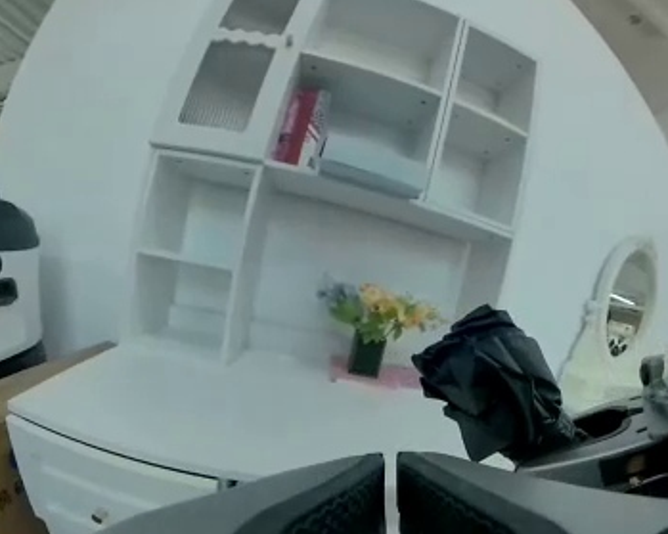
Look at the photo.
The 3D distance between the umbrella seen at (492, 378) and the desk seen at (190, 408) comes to 51.4 cm.
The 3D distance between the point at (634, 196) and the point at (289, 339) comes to 184.4 cm.
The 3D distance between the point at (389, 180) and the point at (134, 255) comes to 63.4 cm.
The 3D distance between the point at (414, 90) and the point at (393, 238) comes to 45.0 cm.
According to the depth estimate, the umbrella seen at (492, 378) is 17.7 cm from the camera.
